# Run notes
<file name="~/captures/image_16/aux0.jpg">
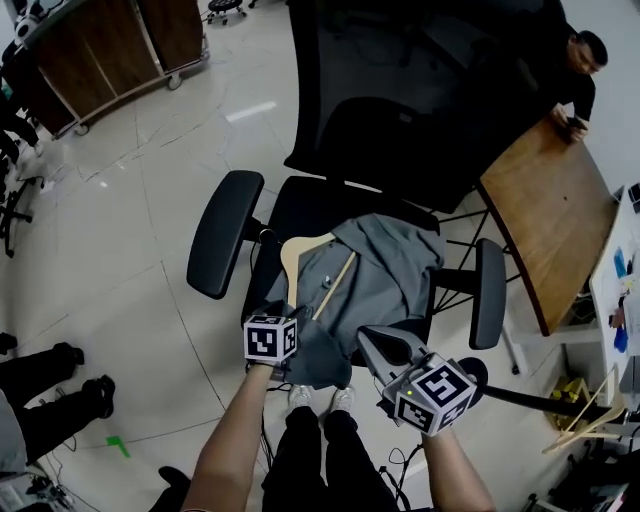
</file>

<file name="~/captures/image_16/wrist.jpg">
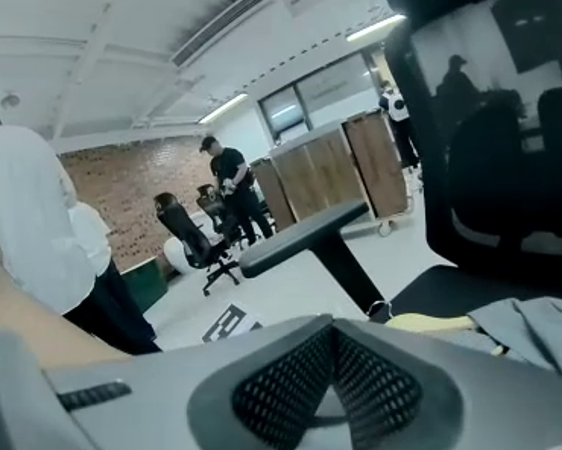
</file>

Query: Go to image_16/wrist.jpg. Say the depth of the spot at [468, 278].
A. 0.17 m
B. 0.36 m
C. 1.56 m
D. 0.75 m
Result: B
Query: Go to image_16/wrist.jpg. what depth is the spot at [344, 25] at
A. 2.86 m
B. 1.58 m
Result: A
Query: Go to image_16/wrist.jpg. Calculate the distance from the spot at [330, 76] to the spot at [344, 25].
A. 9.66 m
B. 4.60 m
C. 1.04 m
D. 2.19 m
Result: C
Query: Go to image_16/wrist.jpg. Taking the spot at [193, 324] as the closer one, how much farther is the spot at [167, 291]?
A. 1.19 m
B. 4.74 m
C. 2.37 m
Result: A
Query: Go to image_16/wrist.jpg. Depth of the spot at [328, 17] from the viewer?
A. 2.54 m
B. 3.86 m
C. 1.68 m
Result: A
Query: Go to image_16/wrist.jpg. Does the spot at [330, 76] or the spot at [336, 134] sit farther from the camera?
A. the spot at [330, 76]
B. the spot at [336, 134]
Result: A
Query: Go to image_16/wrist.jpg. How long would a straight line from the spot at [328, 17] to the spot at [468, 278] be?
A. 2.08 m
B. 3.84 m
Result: B
